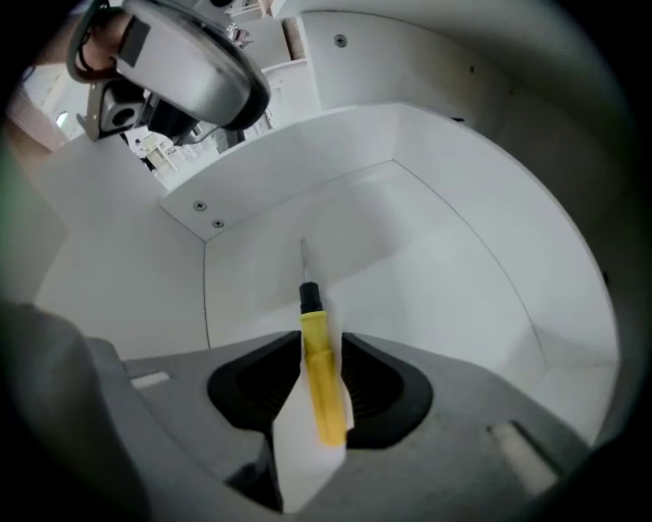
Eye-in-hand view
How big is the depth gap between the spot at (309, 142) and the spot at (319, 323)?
2.7 cm.

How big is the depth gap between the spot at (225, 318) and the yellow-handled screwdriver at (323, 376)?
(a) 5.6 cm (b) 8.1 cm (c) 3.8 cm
c

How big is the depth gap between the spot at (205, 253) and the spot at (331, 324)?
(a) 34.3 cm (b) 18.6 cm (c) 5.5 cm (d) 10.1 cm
c

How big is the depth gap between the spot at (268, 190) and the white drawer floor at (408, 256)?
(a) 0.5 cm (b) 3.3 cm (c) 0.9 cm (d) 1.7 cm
b

